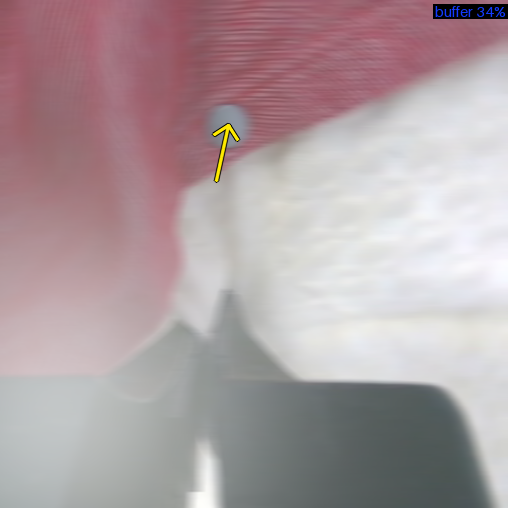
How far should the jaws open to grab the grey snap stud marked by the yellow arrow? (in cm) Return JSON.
{"answer_cm": 1.2}
